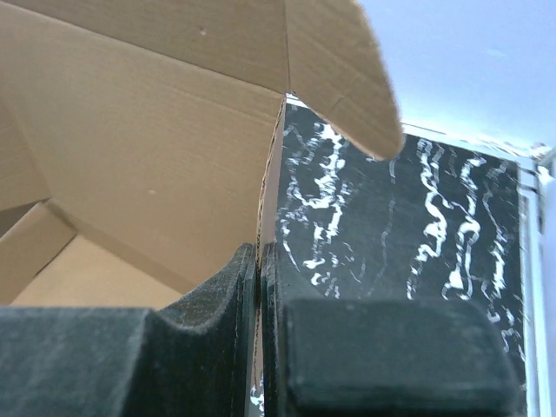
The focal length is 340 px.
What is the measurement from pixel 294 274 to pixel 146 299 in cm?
28.0

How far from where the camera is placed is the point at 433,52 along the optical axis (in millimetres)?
408

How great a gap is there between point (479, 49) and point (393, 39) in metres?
0.10

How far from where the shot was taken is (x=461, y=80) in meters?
0.43

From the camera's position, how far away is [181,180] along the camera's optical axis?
0.694ft

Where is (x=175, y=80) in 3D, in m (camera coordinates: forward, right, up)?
(0.162, -0.049, 0.062)

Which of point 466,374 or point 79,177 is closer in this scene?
point 466,374

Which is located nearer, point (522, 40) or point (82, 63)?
point (82, 63)

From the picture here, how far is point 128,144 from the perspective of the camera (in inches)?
8.52

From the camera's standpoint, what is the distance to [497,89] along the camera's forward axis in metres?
0.42

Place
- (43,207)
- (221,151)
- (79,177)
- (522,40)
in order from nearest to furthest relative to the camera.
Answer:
(221,151) < (79,177) < (43,207) < (522,40)

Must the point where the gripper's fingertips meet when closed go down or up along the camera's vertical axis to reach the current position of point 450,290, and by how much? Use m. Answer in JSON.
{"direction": "down", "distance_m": 0.069}

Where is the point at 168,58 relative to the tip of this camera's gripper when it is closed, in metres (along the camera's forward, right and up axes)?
(0.007, -0.042, 0.087)

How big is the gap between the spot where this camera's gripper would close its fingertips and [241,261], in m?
0.03

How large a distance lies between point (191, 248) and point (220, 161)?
9.9cm

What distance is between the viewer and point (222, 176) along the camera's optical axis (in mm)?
189

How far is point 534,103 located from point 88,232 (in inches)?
21.55

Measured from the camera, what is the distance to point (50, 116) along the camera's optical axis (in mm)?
244

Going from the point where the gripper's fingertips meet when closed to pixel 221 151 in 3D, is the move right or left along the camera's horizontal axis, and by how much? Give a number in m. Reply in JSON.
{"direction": "left", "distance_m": 0.022}

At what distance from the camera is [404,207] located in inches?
16.41

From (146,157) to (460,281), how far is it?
34.2 centimetres

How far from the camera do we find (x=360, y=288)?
365mm

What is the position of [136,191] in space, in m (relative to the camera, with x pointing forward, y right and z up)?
(0.248, -0.103, 0.015)

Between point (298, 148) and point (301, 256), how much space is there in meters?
0.15

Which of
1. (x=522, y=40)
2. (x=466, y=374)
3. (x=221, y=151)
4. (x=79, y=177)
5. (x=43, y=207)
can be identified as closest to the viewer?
(x=466, y=374)

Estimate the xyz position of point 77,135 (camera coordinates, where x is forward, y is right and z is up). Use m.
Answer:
(0.241, -0.143, 0.054)

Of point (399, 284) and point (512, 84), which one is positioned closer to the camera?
point (399, 284)
